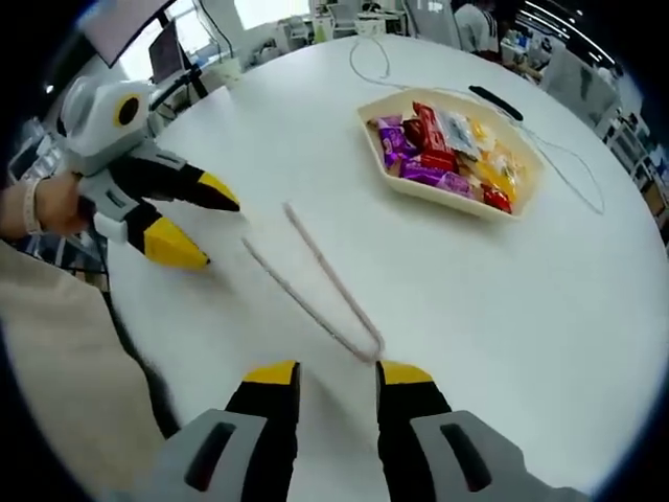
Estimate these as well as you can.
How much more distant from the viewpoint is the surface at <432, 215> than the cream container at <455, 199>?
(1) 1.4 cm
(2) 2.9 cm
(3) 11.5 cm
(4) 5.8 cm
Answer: 2
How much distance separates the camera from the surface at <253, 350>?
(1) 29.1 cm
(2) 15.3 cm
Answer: 2
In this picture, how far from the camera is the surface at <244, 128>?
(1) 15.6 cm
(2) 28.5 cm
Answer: 2
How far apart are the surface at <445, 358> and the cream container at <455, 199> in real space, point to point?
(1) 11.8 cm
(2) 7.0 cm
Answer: 1
